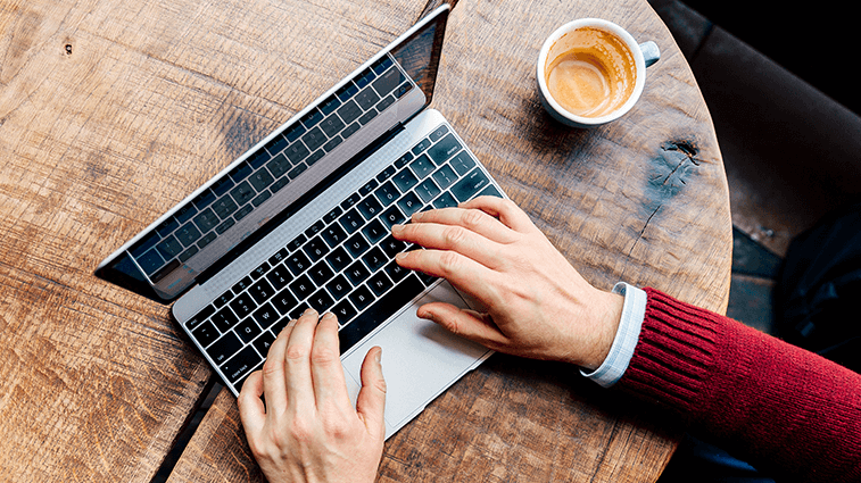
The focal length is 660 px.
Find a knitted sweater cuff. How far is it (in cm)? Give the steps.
Location: (672, 354)
Edges: (663, 408), (681, 302)
Apparent size = sqrt((681 - 663)^2 + (408 - 302)^2) = 108 px
True size ≈ 8.5 cm
Depth = focal length * true size / apparent size = 660 * 8.5 / 108 = 51.9 cm
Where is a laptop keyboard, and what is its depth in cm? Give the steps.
Location: (340, 259)
Edges: (213, 359), (472, 157)
Apparent size = sqrt((472 - 213)^2 + (359 - 157)^2) = 328 px
True size ≈ 26.1 cm
Depth = focal length * true size / apparent size = 660 * 26.1 / 328 = 52.5 cm
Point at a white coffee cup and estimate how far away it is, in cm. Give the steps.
Location: (592, 72)
Edges: (540, 96), (654, 43)
Apparent size = sqrt((654 - 540)^2 + (96 - 43)^2) = 126 px
True size ≈ 10.3 cm
Depth = focal length * true size / apparent size = 660 * 10.3 / 126 = 54.0 cm
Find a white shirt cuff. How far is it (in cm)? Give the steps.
Location: (622, 336)
Edges: (604, 386), (638, 289)
Apparent size = sqrt((638 - 604)^2 + (386 - 289)^2) = 103 px
True size ≈ 8.2 cm
Depth = focal length * true size / apparent size = 660 * 8.2 / 103 = 52.5 cm
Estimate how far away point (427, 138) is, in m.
0.535
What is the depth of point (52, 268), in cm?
53.4
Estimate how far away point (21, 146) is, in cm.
54.7
